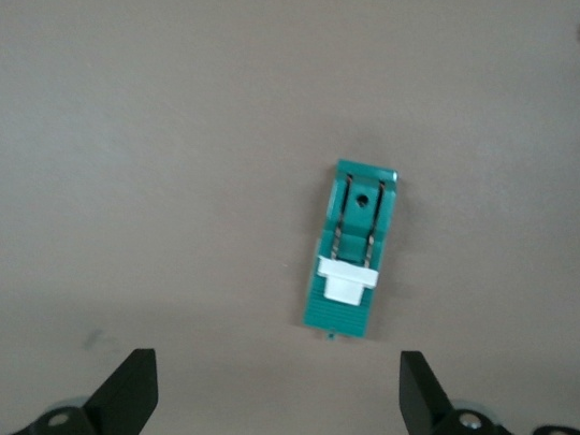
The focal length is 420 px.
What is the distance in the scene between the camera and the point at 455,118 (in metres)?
0.312

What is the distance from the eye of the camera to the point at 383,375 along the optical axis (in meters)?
0.304

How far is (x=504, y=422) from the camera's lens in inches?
11.58

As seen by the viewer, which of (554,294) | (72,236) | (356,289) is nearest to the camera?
(356,289)

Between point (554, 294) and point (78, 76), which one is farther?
point (78, 76)

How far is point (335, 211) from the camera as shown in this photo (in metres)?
0.270

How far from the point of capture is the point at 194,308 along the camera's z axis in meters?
0.320

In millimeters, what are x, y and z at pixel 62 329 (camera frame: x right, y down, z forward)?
(-177, 87, 328)

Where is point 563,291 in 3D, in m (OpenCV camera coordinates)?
(0.201, 0.055, 0.297)

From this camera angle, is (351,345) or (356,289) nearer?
(356,289)

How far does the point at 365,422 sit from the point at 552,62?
12.04 inches

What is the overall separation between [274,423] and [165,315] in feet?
0.378

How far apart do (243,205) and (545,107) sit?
24.1cm

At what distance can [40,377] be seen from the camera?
1.071 ft

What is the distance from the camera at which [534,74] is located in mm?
309

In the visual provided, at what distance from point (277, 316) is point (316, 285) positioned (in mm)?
51

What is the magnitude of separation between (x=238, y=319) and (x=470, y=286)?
17.5 centimetres

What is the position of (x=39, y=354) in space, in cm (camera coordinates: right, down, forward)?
(-19.5, 10.7, 32.8)

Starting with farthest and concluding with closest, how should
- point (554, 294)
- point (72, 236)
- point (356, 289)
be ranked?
1. point (72, 236)
2. point (554, 294)
3. point (356, 289)

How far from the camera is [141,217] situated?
32.9 centimetres

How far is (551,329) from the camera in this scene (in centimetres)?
29.6

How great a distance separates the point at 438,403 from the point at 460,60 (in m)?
0.280

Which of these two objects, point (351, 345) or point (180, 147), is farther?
point (180, 147)
